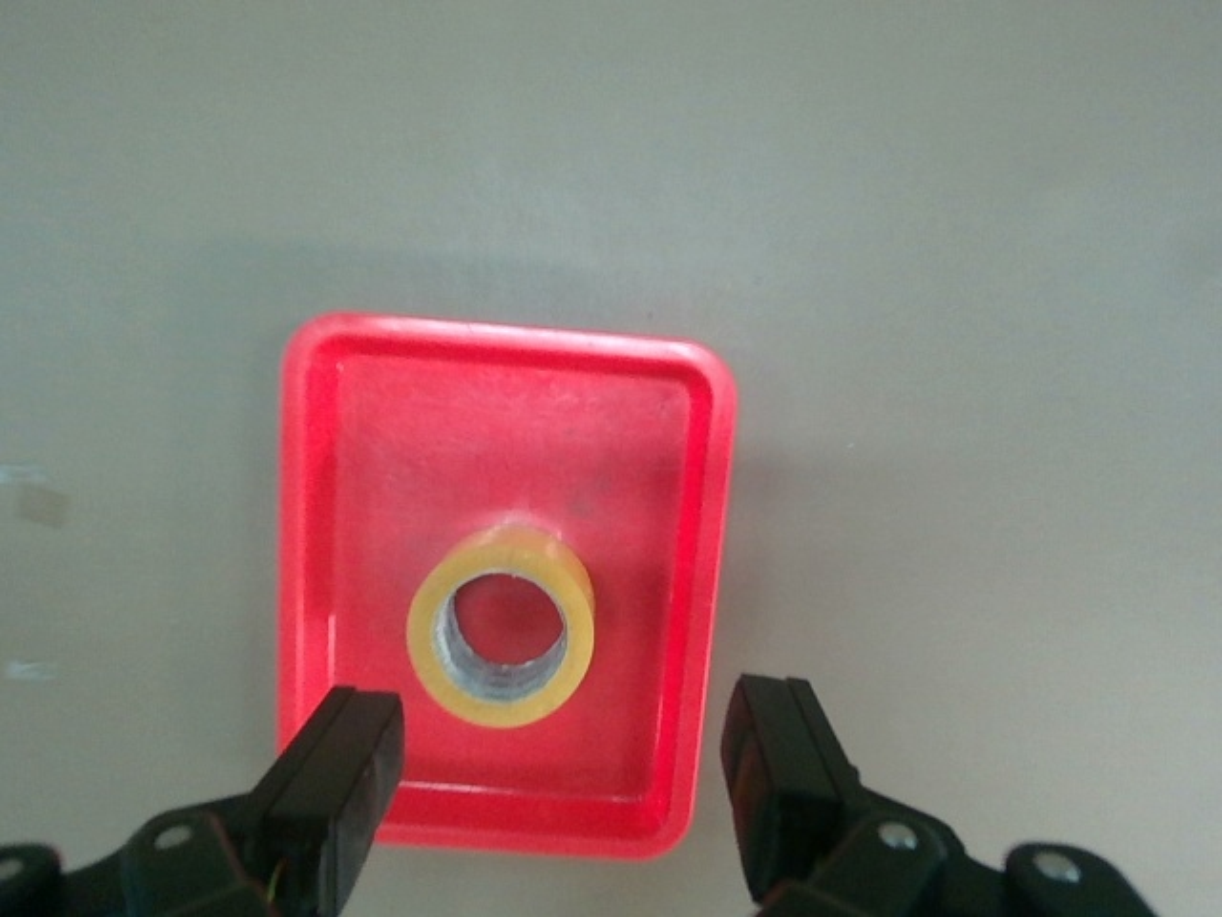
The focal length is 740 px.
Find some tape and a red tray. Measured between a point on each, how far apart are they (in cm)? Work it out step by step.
Tape: at (499, 711), depth ≈ 44.4 cm
Red tray: at (650, 459), depth ≈ 46.6 cm
Gap in the image plane ≈ 17.7 cm
Depth gap = 46.6 - 44.4 = 2.2 cm
Total distance = √(gap in the image plane² + depth gap²) = √(17.7² + 2.2²) = 17.8 cm
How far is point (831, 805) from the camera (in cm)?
16.9
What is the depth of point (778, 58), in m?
0.432
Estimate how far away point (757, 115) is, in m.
0.437
